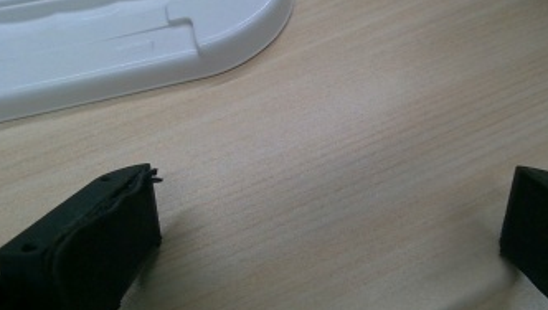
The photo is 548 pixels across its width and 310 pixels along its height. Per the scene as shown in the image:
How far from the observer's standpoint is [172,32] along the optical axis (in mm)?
121

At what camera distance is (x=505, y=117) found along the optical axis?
11.2 centimetres

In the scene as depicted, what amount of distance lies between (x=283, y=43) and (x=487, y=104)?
73mm

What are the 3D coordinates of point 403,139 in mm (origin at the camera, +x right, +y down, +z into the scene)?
(41, -5, 111)

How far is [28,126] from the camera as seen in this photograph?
0.399 feet

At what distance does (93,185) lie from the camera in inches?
3.06

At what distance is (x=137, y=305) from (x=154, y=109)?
6.1cm

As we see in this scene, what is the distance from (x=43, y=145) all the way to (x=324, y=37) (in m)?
0.101

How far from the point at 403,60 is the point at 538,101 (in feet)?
0.153

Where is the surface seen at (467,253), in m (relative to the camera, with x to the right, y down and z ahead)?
(0.053, 0.027, 0.094)

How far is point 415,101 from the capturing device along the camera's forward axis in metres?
0.117

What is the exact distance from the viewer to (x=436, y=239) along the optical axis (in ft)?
0.316

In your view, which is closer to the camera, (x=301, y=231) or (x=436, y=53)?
(x=301, y=231)

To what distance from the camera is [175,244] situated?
0.101m

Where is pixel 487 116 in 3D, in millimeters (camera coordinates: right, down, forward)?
(70, -13, 112)

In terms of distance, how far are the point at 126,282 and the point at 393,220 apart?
0.069 meters

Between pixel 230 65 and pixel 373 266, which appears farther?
pixel 230 65

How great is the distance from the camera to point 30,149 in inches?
4.64

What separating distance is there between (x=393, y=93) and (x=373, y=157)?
26 millimetres

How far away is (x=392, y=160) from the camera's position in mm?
108

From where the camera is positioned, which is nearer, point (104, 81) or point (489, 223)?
point (489, 223)
